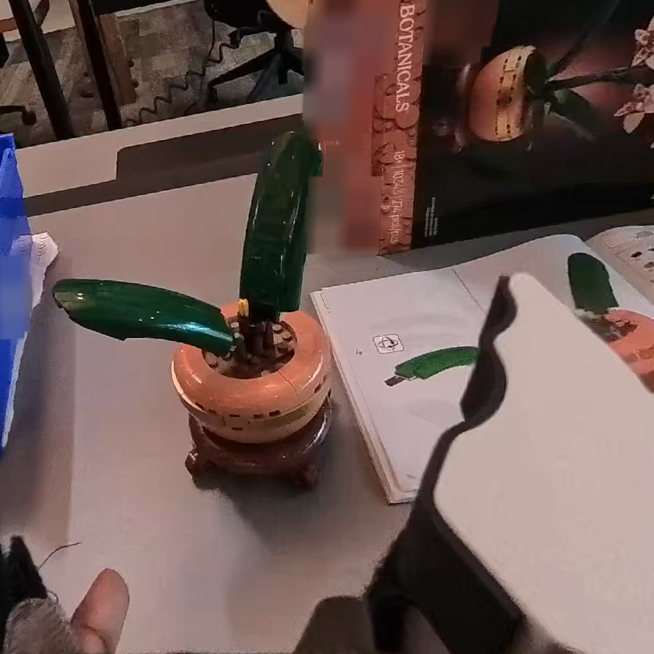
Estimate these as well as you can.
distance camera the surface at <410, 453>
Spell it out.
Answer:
thirty-four centimetres
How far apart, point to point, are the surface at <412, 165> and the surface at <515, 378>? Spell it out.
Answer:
thirty-six centimetres
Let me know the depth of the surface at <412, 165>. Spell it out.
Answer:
forty-three centimetres
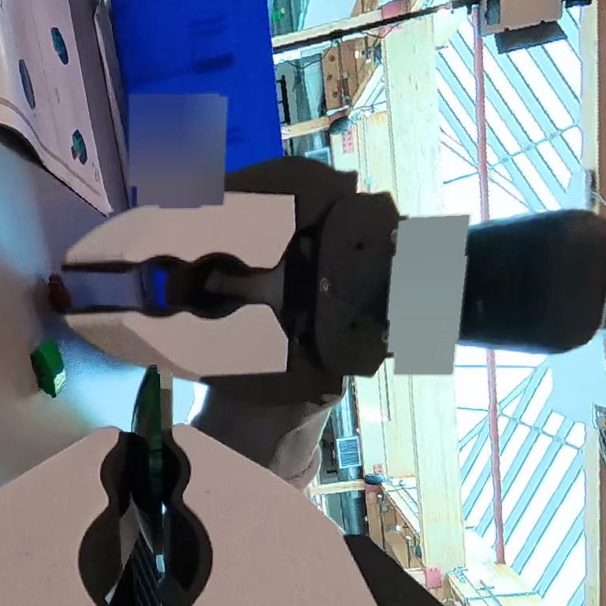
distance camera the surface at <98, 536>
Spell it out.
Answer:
nine centimetres
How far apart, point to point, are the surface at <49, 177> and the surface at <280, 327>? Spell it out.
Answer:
twelve centimetres
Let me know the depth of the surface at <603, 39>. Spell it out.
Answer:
four hundred forty-four centimetres
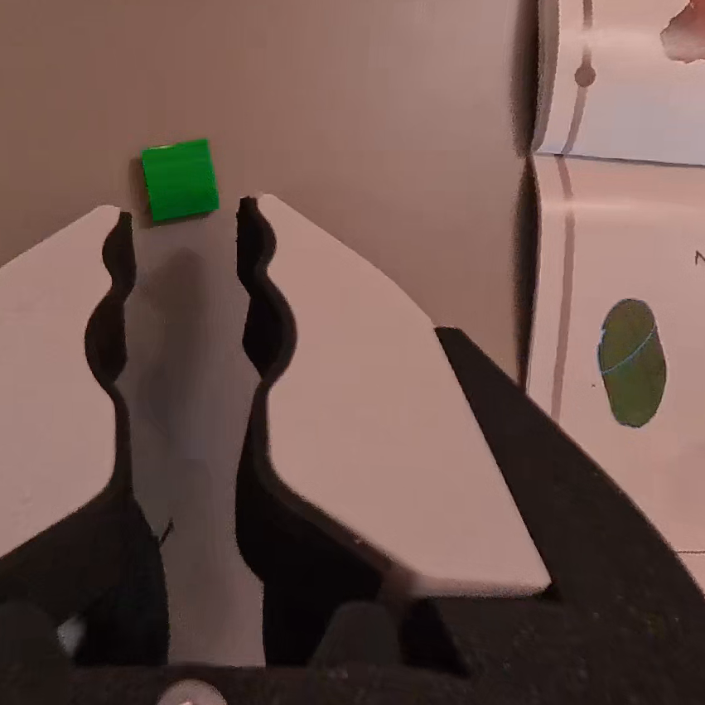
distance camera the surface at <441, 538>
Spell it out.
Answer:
seven centimetres
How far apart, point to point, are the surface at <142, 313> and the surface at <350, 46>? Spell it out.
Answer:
eight centimetres
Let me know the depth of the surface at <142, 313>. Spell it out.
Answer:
fifteen centimetres
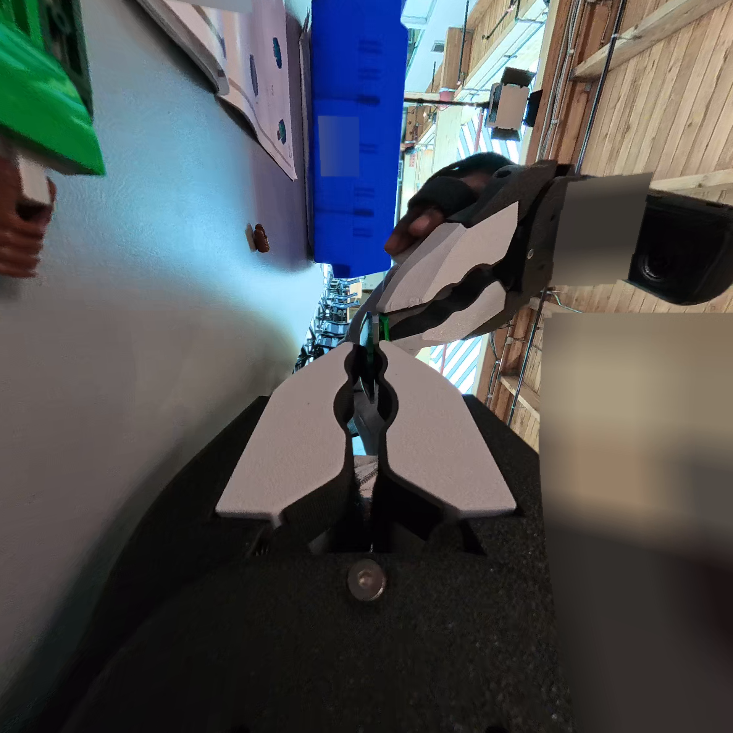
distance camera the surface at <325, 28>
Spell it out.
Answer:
thirty-three centimetres
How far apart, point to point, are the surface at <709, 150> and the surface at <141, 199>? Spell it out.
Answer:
three hundred seventy-nine centimetres
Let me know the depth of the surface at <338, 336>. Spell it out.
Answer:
four hundred twenty-nine centimetres
